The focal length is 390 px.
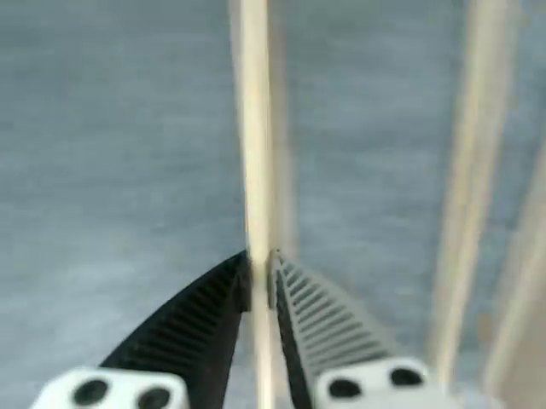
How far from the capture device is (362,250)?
0.142 m

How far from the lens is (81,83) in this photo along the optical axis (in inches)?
4.56

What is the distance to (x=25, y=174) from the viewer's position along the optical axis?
0.126m

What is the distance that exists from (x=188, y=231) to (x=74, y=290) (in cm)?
5.0

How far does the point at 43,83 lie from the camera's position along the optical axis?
0.116 m

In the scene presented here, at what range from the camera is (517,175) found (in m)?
0.132

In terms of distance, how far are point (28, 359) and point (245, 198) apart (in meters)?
0.116

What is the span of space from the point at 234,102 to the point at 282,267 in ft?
0.174

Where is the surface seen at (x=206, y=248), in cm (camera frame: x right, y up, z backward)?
(-2.1, -1.7, -13.9)

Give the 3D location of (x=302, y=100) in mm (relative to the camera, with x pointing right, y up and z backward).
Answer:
(12, 31, -121)

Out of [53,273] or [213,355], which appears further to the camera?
[53,273]

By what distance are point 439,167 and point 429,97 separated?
0.024 m

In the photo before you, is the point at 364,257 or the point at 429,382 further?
the point at 364,257

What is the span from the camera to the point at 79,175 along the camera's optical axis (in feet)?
0.417

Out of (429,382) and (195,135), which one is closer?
(429,382)

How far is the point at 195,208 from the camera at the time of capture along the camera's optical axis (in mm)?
133

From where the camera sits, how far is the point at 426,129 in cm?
12.2

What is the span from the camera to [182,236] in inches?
5.39

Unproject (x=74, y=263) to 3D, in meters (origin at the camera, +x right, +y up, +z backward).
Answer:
(-0.069, -0.023, -0.141)

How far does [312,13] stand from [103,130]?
72 mm

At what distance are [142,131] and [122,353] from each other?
2.61 inches
